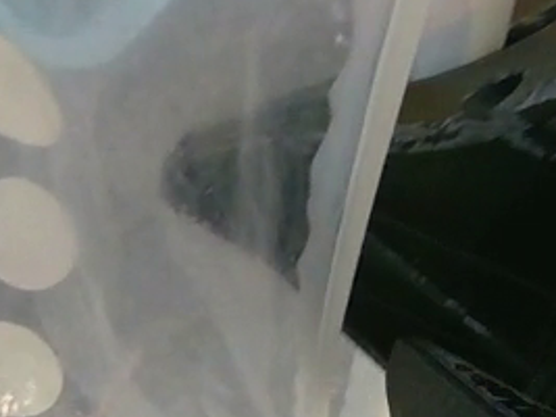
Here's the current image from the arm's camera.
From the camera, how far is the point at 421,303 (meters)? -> The point at 421,303 sits about 0.149 m away.
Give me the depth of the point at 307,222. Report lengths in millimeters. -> The depth is 161 mm.
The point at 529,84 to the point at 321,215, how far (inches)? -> Approximately 2.0 in.
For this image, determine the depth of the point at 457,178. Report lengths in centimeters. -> 13.2 cm or so.
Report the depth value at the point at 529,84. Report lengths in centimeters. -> 11.3 cm.
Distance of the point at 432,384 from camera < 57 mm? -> No
